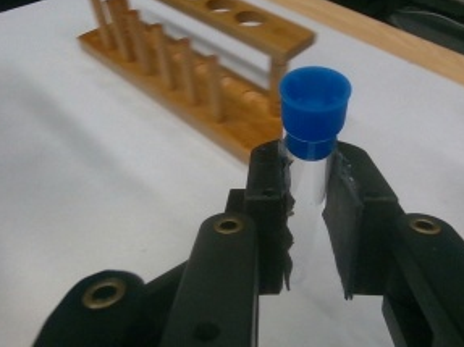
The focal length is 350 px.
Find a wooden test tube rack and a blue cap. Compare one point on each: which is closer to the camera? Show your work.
Wooden test tube rack: at (136, 60), depth ~ 32.9 cm
Blue cap: at (316, 86), depth ~ 6.9 cm
Depths: 6.9 < 32.9
Closer: blue cap
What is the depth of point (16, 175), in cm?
25.3
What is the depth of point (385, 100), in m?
0.329
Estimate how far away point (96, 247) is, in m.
0.218
